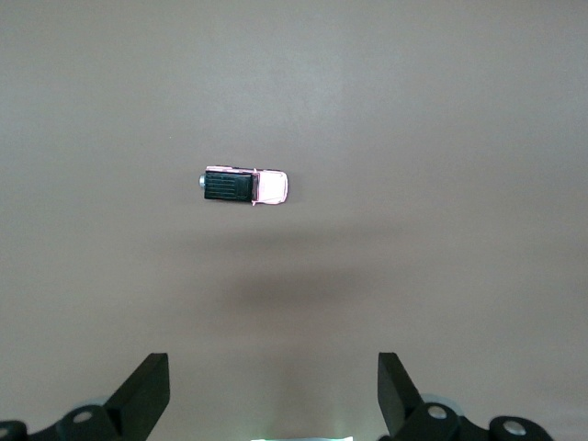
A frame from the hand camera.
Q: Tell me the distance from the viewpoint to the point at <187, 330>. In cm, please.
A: 61.8 cm.
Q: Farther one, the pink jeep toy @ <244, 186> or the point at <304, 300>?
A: The point at <304, 300>.
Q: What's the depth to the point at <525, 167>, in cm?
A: 56.4 cm.
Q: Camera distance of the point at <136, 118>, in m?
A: 0.546 m.
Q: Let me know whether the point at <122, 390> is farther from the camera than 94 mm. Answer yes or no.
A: Yes.
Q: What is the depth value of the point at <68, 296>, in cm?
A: 60.4 cm.
